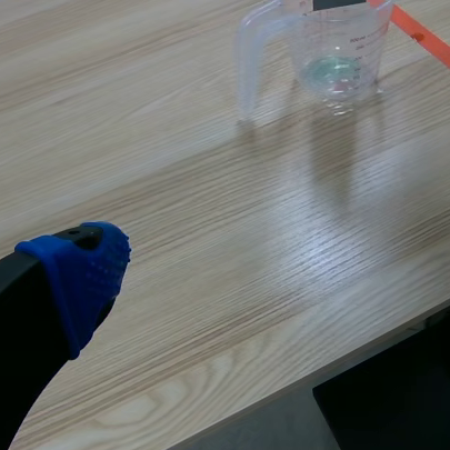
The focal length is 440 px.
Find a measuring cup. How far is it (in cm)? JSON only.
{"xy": [336, 43], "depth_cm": 32.4}
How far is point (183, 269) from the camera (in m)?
0.308
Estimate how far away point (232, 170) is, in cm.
35.2
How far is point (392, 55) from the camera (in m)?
0.407
